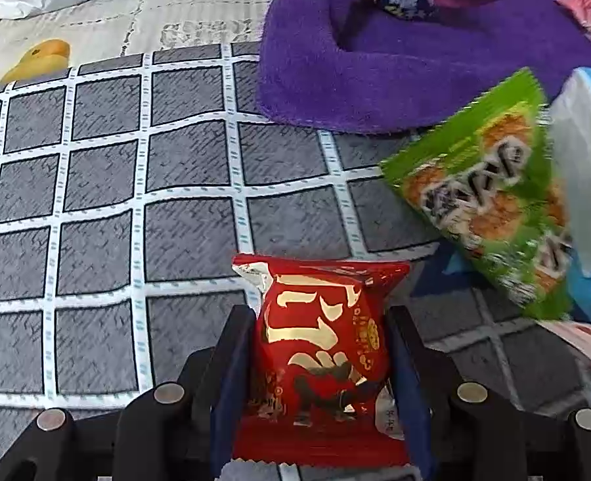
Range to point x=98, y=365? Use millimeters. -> 130
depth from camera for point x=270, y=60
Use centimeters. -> 17.2
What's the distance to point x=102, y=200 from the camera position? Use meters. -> 0.159
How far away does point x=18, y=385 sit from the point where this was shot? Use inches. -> 4.8
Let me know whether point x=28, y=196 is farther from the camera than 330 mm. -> No
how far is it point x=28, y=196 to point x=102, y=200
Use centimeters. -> 4.2
